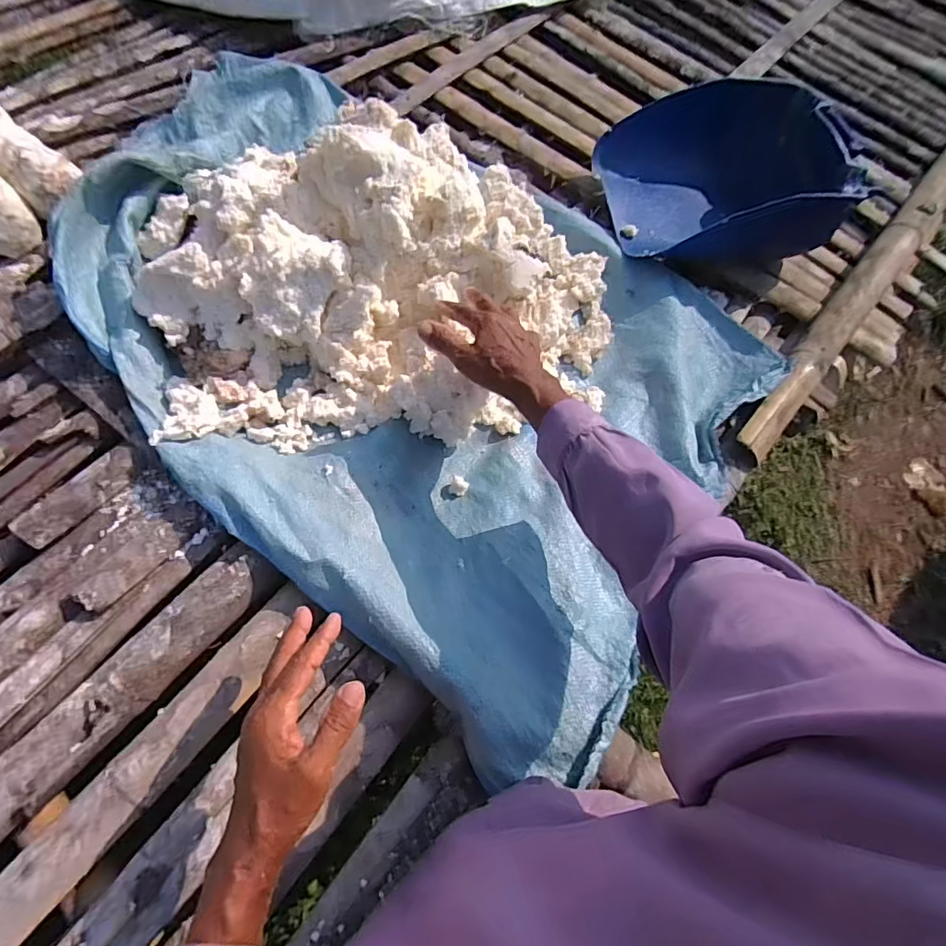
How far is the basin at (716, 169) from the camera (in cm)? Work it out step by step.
Edge pixels: (591, 169), (864, 171)
Physical span ≈ 41.4 cm
Span in pixels = sqrt((864 - 591)^2 + (171 - 169)^2) = 273 px
Focal length ≈ 510 px
Depth = focal length * physical span / span in pixels = 510 * 41.4 / 273 = 77.3 cm
